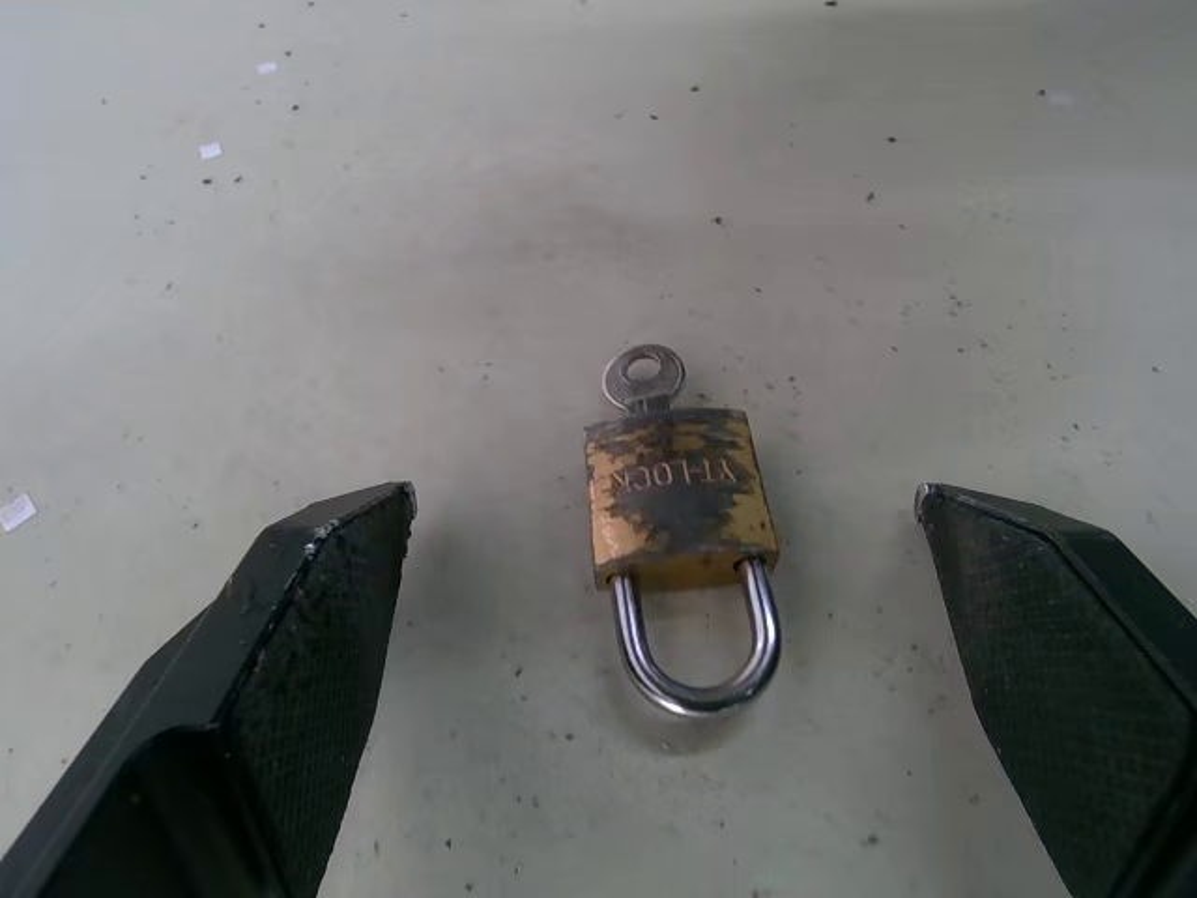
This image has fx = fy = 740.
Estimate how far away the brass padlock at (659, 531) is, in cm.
9.6
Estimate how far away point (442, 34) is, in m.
0.183
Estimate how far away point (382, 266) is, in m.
0.137
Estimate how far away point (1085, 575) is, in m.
0.070
